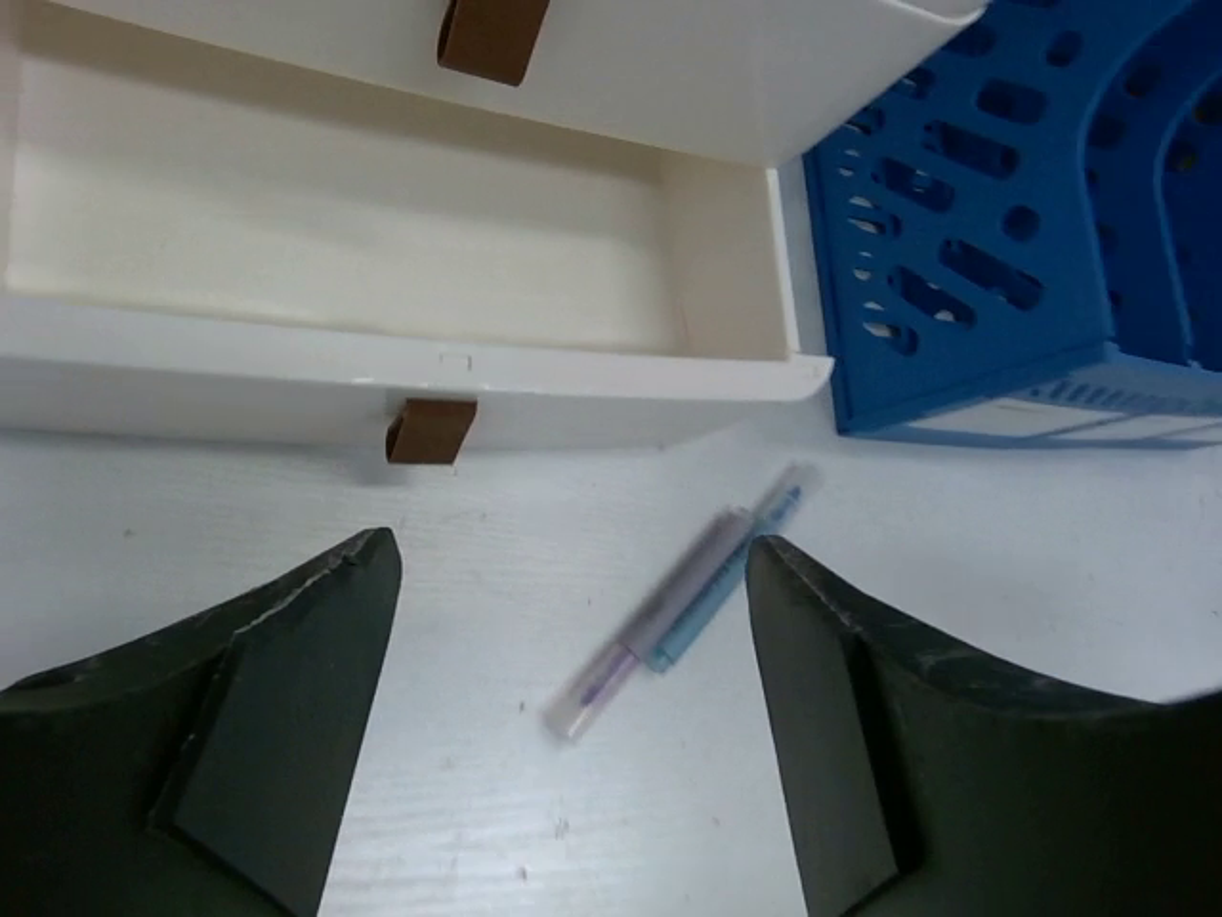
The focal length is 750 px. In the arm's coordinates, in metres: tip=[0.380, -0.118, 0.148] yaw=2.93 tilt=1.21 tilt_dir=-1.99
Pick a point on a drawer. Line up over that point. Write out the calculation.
Drawer: pixel (260, 249)
Going straight down, the gripper lands at: (408, 600)
Gap right in the image ≈ -0.061 m
Gap up in the image ≈ 0.116 m
Image right, in the arm's axes = (cos(yaw), sin(yaw)) = (cos(2.93), sin(2.93)) = (-0.978, 0.210)
Image up, in the arm's axes = (-sin(yaw), cos(yaw)) = (-0.210, -0.978)
Move = gap right * image right + gap up * image up = -0.061 * (-0.978, 0.210) + 0.116 * (-0.210, -0.978) = (0.035, -0.126) m
New position = tip + move = (0.380, -0.118) + (0.035, -0.126) = (0.415, -0.244) m
Length of the move = sqrt(0.035^2 + (-0.126)^2) = 0.131 m
Lined up before the move (within 0.02 m)? 0.131 >= 0.02, so no
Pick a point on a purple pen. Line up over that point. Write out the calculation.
Purple pen: pixel (583, 698)
Going straight down, the gripper lands at: (408, 600)
Gap right in the image ≈ 0.067 m
Gap up in the image ≈ -0.033 m
Image right, in the arm's axes = (cos(yaw), sin(yaw)) = (cos(2.93), sin(2.93)) = (-0.978, 0.210)
Image up, in the arm's axes = (-sin(yaw), cos(yaw)) = (-0.210, -0.978)
Move = gap right * image right + gap up * image up = 0.067 * (-0.978, 0.210) + (-0.033) * (-0.210, -0.978) = (-0.059, 0.046) m
New position = tip + move = (0.380, -0.118) + (-0.059, 0.046) = (0.321, -0.072) m
Length of the move = sqrt((-0.059)^2 + 0.046^2) = 0.075 m
Lined up before the move (within 0.02 m)? 0.075 >= 0.02, so no
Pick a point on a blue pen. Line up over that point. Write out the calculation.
Blue pen: pixel (778, 505)
Going straight down, the gripper lands at: (408, 600)
Gap right in the image ≈ 0.156 m
Gap up in the image ≈ 0.048 m
Image right, in the arm's axes = (cos(yaw), sin(yaw)) = (cos(2.93), sin(2.93)) = (-0.978, 0.210)
Image up, in the arm's axes = (-sin(yaw), cos(yaw)) = (-0.210, -0.978)
Move = gap right * image right + gap up * image up = 0.156 * (-0.978, 0.210) + 0.048 * (-0.210, -0.978) = (-0.163, -0.014) m
New position = tip + move = (0.380, -0.118) + (-0.163, -0.014) = (0.217, -0.132) m
Length of the move = sqrt((-0.163)^2 + (-0.014)^2) = 0.164 m
Lined up before the move (within 0.02 m)? 0.164 >= 0.02, so no
